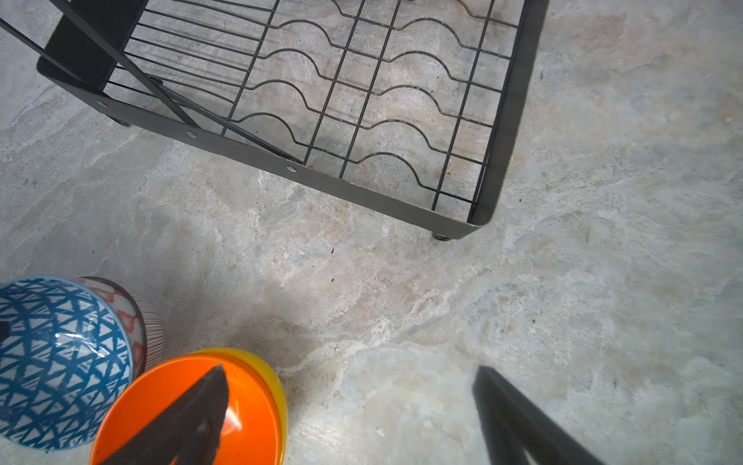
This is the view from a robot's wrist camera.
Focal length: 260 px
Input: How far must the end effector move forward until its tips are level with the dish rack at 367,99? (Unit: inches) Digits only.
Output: 9.0
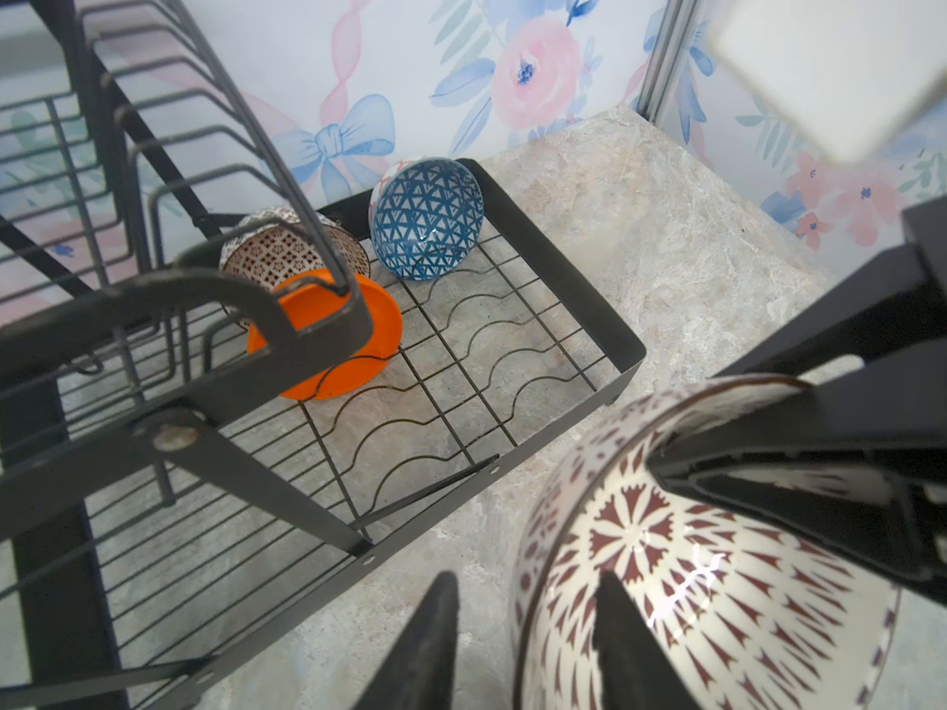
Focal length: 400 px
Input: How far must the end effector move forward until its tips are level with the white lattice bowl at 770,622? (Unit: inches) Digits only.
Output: 0.8
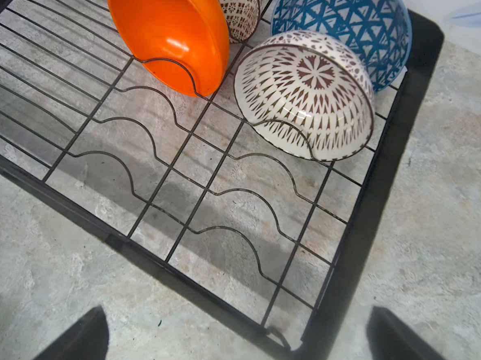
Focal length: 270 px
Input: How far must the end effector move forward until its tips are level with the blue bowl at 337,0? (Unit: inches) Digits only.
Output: 8.9
